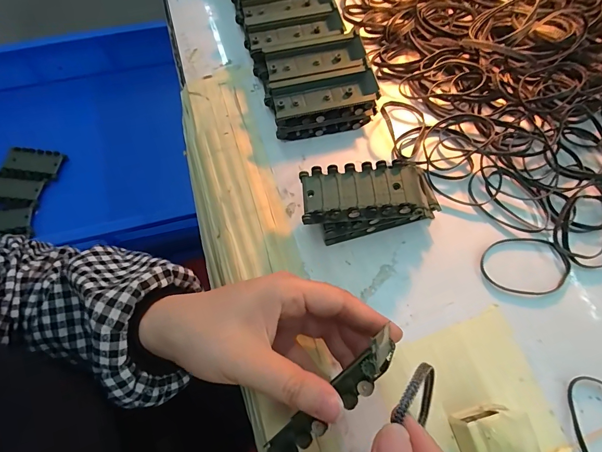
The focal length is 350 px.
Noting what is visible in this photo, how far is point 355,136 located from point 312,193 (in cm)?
10.6

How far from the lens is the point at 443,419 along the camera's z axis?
0.793ft

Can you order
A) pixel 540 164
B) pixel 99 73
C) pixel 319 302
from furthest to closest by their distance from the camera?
pixel 99 73, pixel 540 164, pixel 319 302

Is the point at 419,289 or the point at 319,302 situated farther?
the point at 419,289

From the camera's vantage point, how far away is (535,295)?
0.897ft

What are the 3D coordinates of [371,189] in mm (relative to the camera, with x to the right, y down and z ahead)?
(54, -28, 266)

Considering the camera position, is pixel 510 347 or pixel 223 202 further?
pixel 223 202

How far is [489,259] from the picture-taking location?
0.931 ft

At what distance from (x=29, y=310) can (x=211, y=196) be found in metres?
0.163

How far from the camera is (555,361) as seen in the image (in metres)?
0.252

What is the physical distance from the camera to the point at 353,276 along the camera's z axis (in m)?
0.285

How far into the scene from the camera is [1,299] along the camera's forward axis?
0.261 metres

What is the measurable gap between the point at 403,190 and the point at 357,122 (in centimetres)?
10.8

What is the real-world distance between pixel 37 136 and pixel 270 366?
0.728 meters

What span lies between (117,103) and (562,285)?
2.405 ft

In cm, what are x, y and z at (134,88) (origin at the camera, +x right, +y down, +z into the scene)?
(-31.0, -25.6, 64.9)

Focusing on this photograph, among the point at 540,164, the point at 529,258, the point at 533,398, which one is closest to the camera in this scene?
the point at 533,398

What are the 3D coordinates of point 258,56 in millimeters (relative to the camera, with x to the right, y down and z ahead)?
(-43, -172, 353)

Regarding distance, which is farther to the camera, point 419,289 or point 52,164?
point 52,164

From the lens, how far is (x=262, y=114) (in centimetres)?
35.3

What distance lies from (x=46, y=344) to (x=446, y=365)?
11.32 inches

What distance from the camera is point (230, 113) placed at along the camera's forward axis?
1.161ft

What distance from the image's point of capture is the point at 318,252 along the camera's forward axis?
0.968 ft
